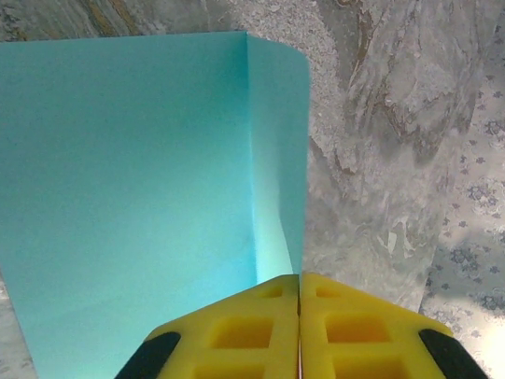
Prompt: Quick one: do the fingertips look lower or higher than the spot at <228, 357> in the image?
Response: Higher.

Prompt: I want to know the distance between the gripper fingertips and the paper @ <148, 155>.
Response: 2.6 in.

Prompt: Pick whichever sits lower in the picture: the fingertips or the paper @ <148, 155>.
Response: The fingertips.

